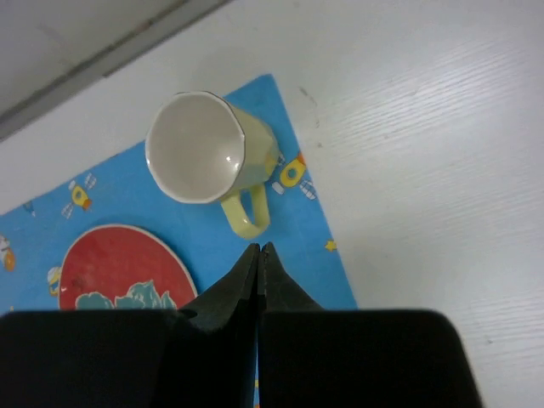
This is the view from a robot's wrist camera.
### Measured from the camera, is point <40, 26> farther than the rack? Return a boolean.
I don't see the rack anywhere in the frame.

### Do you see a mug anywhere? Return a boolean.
true

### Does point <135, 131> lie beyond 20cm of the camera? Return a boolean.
true

